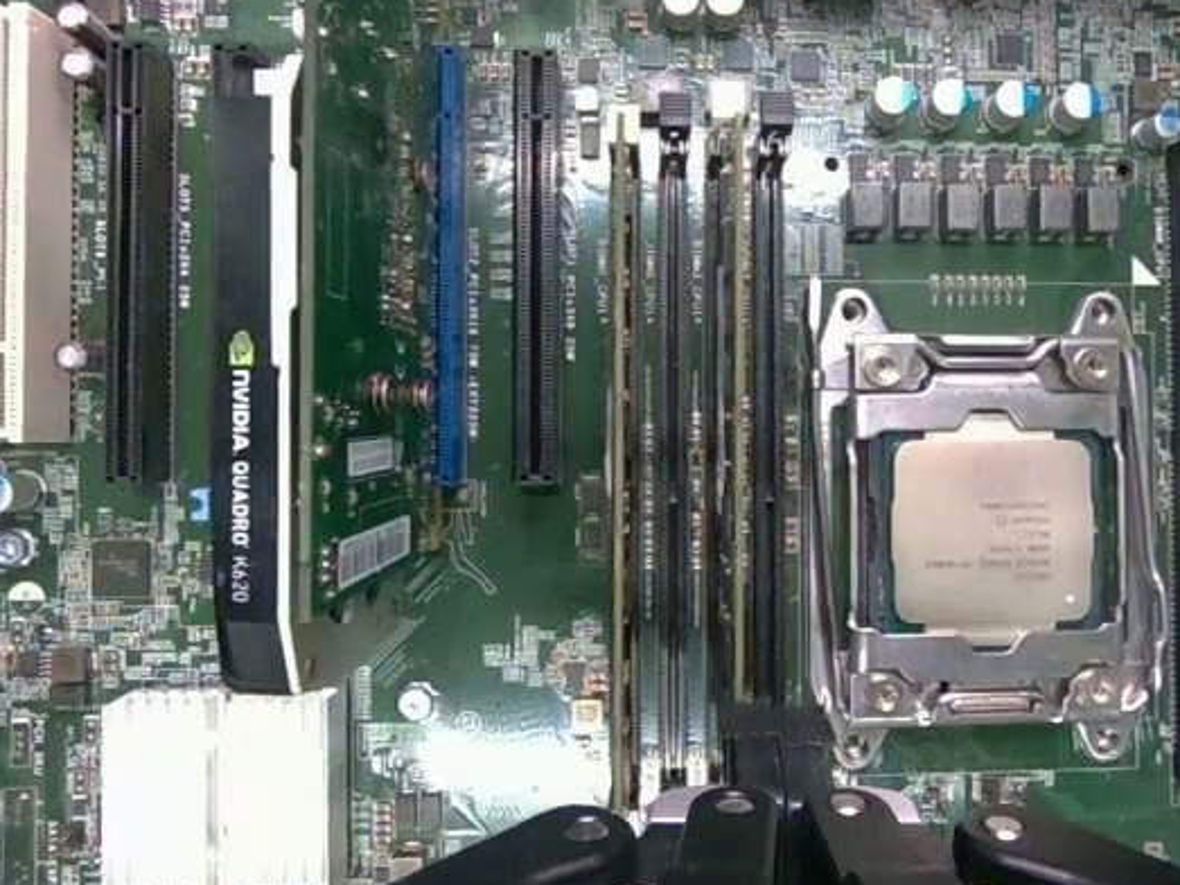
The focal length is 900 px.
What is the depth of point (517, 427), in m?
0.186
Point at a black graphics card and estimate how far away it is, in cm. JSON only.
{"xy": [253, 434], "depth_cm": 11.9}
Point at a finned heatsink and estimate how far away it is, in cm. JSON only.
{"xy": [215, 798], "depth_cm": 17.5}
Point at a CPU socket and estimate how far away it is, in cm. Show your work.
Location: (989, 511)
Edges: (808, 524), (1154, 524)
Span in pixels = 1154 - 808 = 346 px
True span ≈ 7.5 cm
Distance = focal length * true span / span in pixels = 900 * 7.5 / 346 = 19.5 cm
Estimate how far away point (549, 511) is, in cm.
19.0
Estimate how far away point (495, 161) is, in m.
0.191
